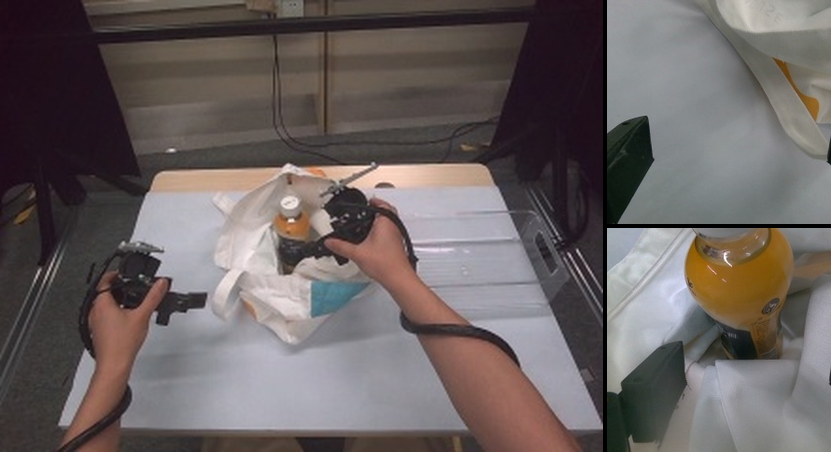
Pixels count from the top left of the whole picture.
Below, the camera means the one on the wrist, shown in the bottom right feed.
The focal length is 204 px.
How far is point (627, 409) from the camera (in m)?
0.065
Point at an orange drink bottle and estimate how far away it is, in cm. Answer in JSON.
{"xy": [743, 288], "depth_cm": 9.5}
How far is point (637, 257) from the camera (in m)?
0.203
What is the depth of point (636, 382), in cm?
6.5
